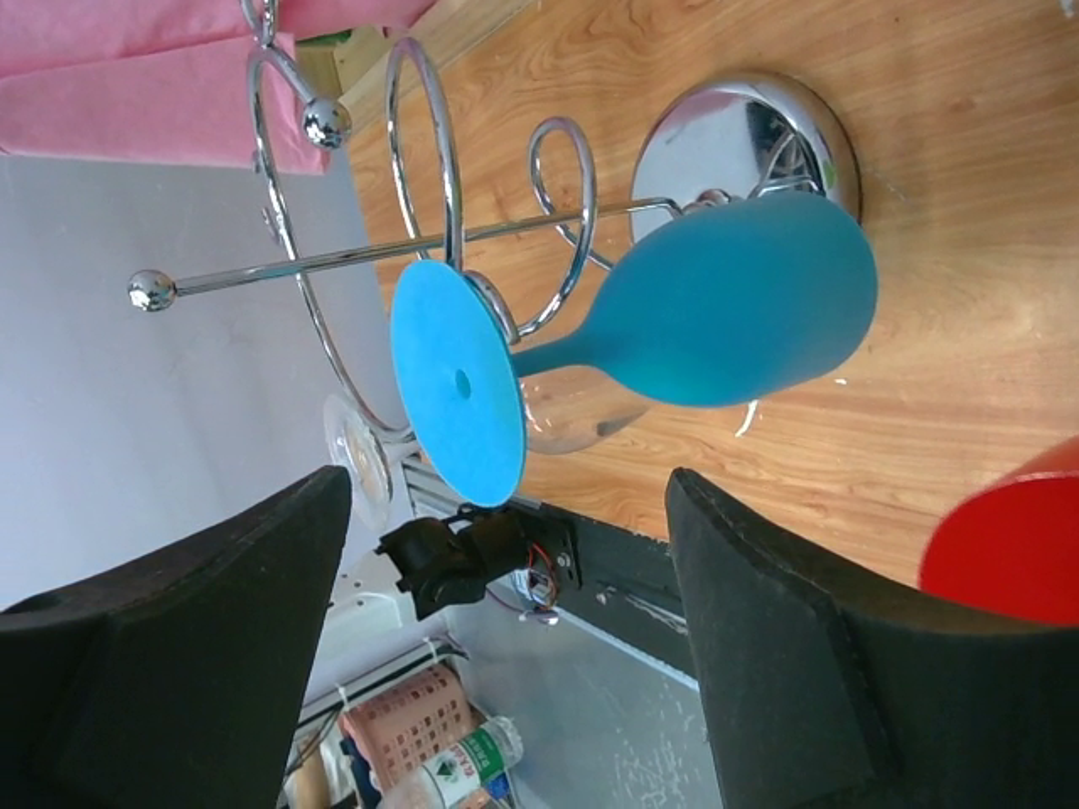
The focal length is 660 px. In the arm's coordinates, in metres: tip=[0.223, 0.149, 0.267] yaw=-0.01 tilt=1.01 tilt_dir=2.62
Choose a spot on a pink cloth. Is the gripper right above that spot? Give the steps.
Pink cloth: pixel (107, 80)
Going straight down, the gripper lands at: (994, 300)
Gap right in the image ≈ -0.382 m
Gap up in the image ≈ 0.088 m
Image right, in the arm's axes = (cos(yaw), sin(yaw)) = (cos(-0.01), sin(-0.01)) = (1.000, -0.010)
Image up, in the arm's axes = (-sin(yaw), cos(yaw)) = (0.010, 1.000)
Move = gap right · image right + gap up · image up = -0.382 · (1.000, -0.010) + 0.088 · (0.010, 1.000) = (-0.381, 0.092) m
Goal = tip + move = (0.223, 0.149) + (-0.381, 0.092) = (-0.158, 0.241) m
Distance to move = √((-0.381)² + 0.092²) = 0.392 m
Lined up (within 0.02 m)? 0.392 ≥ 0.02, so no
